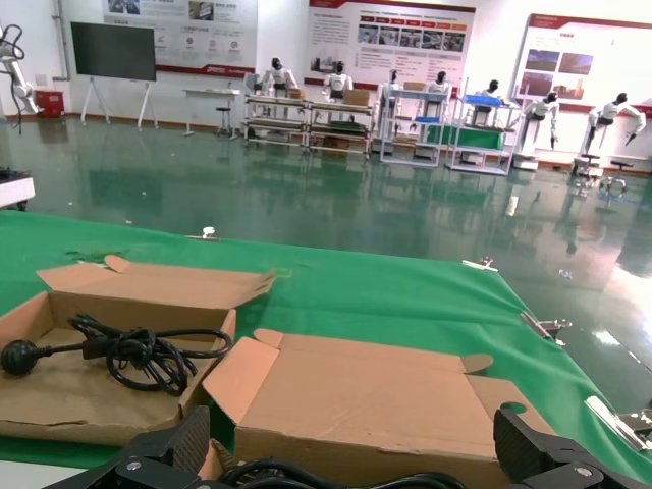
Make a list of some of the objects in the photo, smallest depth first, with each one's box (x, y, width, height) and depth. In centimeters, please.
- open cardboard box: [203, 330, 349, 159], 37.3 cm
- coiled black power cable: [0, 314, 232, 82], 40.3 cm
- open cardboard box: [0, 256, 274, 189], 40.5 cm
- metal binder clip: [521, 312, 52, 29], 63.5 cm
- white humanoid robot: [574, 93, 72, 88], 579.5 cm
- white humanoid robot: [514, 92, 45, 78], 585.8 cm
- metal shelf rack: [446, 78, 76, 98], 591.5 cm
- wall poster board: [515, 14, 137, 103], 591.5 cm
- black display screen: [71, 22, 85, 58], 612.0 cm
- red box: [35, 91, 29, 27], 615.1 cm
- white humanoid robot: [375, 69, 27, 69], 616.0 cm
- white humanoid robot: [322, 61, 32, 43], 616.8 cm
- wall poster board: [101, 0, 157, 78], 626.5 cm
- metal shelf rack: [307, 102, 67, 58], 632.2 cm
- wall poster board: [305, 0, 170, 90], 635.3 cm
- metal shelf rack: [380, 89, 68, 79], 638.5 cm
- metal shelf rack: [243, 95, 67, 54], 650.1 cm
- black stool: [215, 107, 19, 26], 656.9 cm

